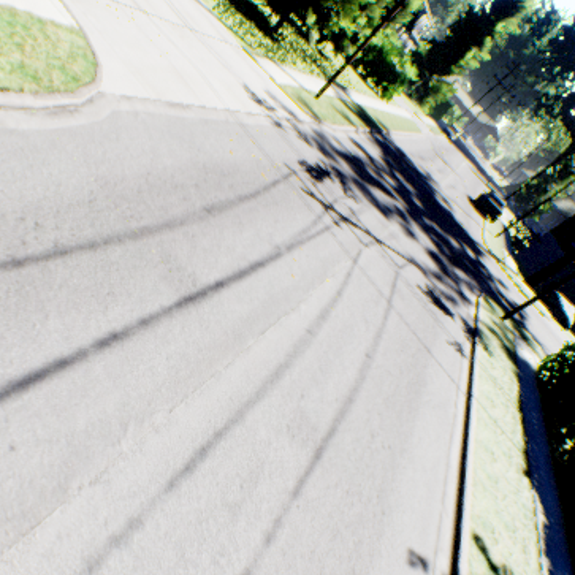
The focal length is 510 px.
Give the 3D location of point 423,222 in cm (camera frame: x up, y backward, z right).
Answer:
(256, -2358, 563)

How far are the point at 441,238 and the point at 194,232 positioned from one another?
1816 centimetres

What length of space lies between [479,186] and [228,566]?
67210 millimetres

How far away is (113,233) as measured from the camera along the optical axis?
6441 millimetres

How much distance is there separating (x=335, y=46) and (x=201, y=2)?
16794mm

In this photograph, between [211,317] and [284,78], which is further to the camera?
[284,78]

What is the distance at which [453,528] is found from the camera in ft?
26.7

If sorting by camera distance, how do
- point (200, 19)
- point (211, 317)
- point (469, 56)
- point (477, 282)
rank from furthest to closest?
point (469, 56) > point (477, 282) > point (200, 19) > point (211, 317)

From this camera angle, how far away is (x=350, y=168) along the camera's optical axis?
771 inches

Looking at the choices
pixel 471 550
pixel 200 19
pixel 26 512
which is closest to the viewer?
pixel 26 512

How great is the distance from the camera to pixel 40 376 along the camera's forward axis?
13.8ft

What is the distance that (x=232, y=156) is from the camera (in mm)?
11418

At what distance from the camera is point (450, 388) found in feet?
40.6

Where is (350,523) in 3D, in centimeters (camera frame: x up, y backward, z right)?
(-299, -622, 79)

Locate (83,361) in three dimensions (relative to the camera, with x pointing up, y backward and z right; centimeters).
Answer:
(-73, -468, -201)

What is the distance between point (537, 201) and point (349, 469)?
8368 centimetres

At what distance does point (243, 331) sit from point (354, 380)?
2601 mm

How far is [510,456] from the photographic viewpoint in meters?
12.1

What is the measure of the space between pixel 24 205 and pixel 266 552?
182 inches

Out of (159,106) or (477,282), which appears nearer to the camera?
(159,106)

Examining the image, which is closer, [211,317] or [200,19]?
[211,317]

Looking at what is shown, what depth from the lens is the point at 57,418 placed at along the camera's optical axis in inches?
160

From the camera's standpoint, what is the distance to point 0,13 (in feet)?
25.4
